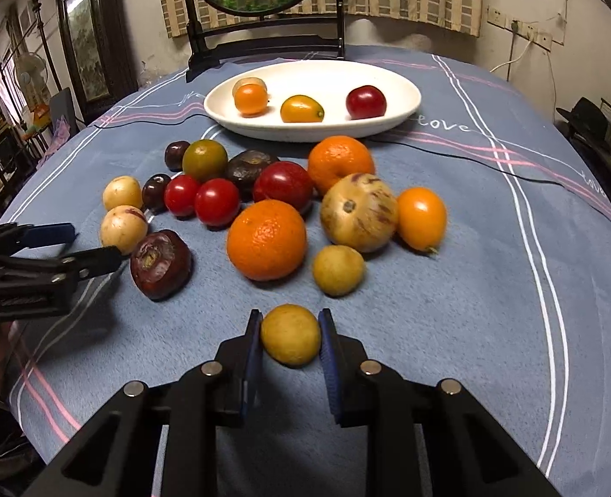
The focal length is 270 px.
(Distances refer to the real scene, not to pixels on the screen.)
Euclidean distance pixel (451, 262) to pixel (173, 89):
57 centimetres
pixel (153, 243) camera distance:
14 centimetres
less depth (pixel (148, 277) vs pixel (166, 214)):
pixel (148, 277)
sensor-to-pixel (378, 160) distance:
21 centimetres
Euclidean distance pixel (153, 243) to pixel (364, 135):
19 centimetres
point-to-point distance pixel (148, 277)–pixel (378, 160):
20 centimetres
